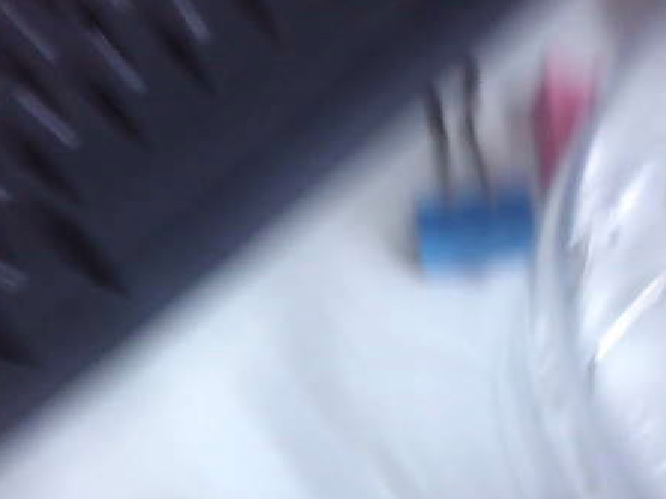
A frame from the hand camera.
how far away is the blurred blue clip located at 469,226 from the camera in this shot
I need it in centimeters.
15.2
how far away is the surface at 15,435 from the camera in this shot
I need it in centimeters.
14.7
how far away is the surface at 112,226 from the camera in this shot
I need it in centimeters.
14.8
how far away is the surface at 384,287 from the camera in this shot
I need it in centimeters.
15.8
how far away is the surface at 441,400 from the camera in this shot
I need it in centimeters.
14.7
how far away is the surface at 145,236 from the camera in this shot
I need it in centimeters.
14.8
